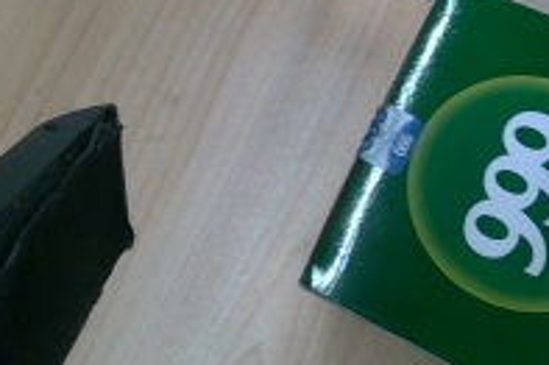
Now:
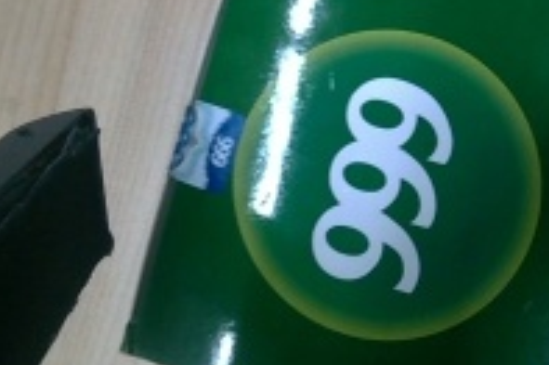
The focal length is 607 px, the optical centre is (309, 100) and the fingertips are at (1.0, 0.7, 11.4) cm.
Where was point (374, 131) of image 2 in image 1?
[523, 149]
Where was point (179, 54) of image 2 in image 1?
[323, 83]
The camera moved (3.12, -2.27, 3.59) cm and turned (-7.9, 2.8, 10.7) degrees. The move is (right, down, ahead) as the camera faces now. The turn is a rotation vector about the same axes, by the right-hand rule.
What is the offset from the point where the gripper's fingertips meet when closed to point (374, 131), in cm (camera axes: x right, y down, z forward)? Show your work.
Same point in image 1: (523, 149)
Lens distortion: small
Corrected for the turn = (523, 149) rotated by (7.9, -2.8, -10.7) degrees = (488, 28)
Parallax in x = 488 - 374 = 114 px
Pixels from centre = 488 - 309 = 179 px
Depth = (focal length * move right - pixels from centre * move ahead) / parallax = (607 * 3.12 - 179 * 3.59) / 114 = (1893.84 - 642.61) / 114 = 1251.23 / 114 = 11.0 cm
Right of the camera = (x - centre x) * depth / focal length = (374 - 309) * 11.0 / 607 = 1.2 cm
Down from the camera = (y - centre y) * depth / focal length = (131 - 100) * 11.0 / 607 = 0.6 cm
Offset = (right, down, depth) - fingertips = (1.2, 0.6, 11.0) - (1.0, 0.7, 11.4) = (0.2, -0.1, -0.4) cm
Is that point where the fingertips would close? yes
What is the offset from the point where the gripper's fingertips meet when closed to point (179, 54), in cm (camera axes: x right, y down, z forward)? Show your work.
Same point in image 1: (323, 83)
Lens distortion: small
Corrected for the turn = (323, 83) rotated by (7.9, -2.8, -10.7) degrees = (282, -1)
Parallax in x = 282 - 179 = 103 px
Pixels from centre = 282 - 309 = -27 px
Depth = (focal length * move right - pixels from centre * move ahead) / parallax = (607 * 3.12 - (-27) * 3.59) / 103 = (1893.84 - (-96.93)) / 103 = 1990.77 / 103 = 19.3 cm
Right of the camera = (x - centre x) * depth / focal length = (179 - 309) * 19.3 / 607 = -4.1 cm
Down from the camera = (y - centre y) * depth / focal length = (54 - 100) * 19.3 / 607 = -1.5 cm
Offset = (right, down, depth) - fingertips = (-4.1, -1.5, 19.3) - (1.0, 0.7, 11.4) = (-5.1, -2.2, 7.9) cm
Is that point where the fingertips would close? no
